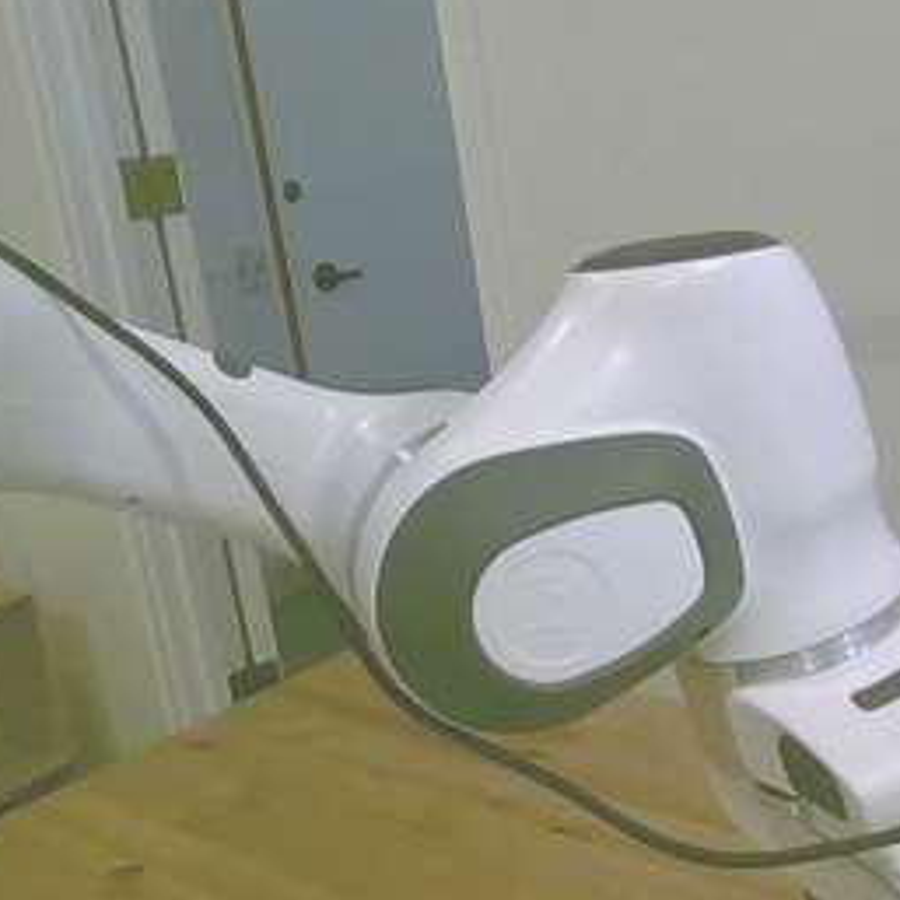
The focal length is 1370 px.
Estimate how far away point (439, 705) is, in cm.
40.3
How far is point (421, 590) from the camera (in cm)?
38.7
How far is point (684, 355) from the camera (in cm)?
40.8
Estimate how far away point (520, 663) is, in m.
0.391
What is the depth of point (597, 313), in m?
0.413
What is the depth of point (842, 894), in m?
0.487
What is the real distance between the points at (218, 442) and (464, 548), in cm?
13.3
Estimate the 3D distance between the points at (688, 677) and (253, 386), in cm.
18.1
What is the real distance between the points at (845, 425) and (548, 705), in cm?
12.7
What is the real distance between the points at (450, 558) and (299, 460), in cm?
12.6
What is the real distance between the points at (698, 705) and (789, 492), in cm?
8.9
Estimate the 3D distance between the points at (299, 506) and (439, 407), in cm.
6.5
